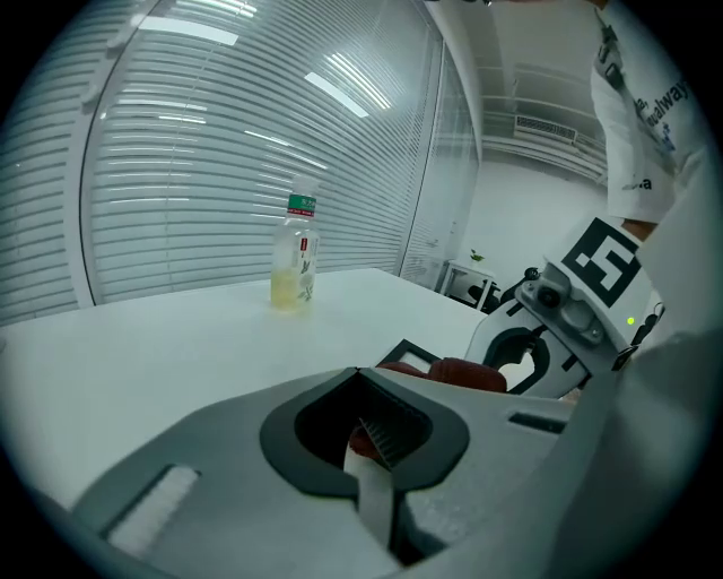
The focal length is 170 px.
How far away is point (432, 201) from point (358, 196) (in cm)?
71.1

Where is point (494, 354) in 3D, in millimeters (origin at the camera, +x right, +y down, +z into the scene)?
(114, 58, 120)

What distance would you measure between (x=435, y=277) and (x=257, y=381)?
193.0 cm

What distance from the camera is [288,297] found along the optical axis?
0.253m

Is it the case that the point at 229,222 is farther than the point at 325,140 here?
No

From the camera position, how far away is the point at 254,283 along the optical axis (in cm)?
32.8

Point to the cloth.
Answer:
[475,373]

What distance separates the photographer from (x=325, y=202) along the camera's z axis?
17.52 inches

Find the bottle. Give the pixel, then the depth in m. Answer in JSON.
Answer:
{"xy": [294, 255], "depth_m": 0.231}

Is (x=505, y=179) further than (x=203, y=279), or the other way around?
(x=505, y=179)

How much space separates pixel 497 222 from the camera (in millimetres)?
2384

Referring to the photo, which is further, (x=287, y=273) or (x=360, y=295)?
(x=360, y=295)

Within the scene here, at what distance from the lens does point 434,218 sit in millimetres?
1147

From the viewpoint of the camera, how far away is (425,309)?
391 millimetres

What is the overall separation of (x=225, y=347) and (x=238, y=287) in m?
0.174

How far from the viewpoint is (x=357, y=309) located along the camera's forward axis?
322 mm

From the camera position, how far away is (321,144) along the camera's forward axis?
1.155 ft

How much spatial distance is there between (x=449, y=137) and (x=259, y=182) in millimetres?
1344

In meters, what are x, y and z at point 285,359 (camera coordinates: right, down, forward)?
(-0.085, 0.079, 0.171)
